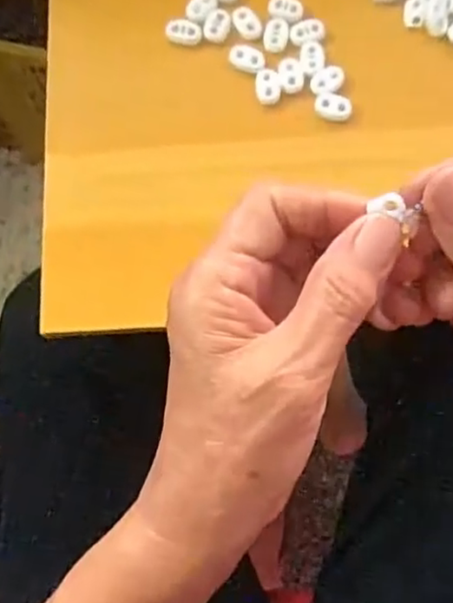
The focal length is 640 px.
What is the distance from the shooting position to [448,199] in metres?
0.199

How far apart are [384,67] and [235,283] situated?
24.7 centimetres

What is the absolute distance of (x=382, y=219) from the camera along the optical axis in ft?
0.688

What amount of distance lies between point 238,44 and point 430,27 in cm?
12.2

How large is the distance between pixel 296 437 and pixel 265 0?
0.313 metres

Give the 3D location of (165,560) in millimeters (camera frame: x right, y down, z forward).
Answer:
(-20, 86, 212)

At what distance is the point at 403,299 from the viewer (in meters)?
0.226

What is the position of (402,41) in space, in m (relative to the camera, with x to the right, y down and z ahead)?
(0.111, -0.164, 0.395)

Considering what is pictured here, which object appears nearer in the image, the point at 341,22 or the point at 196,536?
the point at 196,536

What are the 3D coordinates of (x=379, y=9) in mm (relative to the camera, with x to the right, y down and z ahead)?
(98, -187, 403)

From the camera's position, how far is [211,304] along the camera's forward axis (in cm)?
20.8

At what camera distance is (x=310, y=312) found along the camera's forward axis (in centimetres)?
20.1

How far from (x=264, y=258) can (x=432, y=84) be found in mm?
236

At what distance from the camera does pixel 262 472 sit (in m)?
0.201

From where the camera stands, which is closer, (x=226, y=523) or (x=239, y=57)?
(x=226, y=523)

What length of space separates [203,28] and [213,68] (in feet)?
0.096

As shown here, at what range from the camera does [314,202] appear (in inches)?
8.40

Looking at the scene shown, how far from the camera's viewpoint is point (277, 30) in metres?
0.400

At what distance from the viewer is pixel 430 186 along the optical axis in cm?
19.9

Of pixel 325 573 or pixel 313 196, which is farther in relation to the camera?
pixel 325 573

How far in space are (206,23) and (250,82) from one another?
5.0 cm
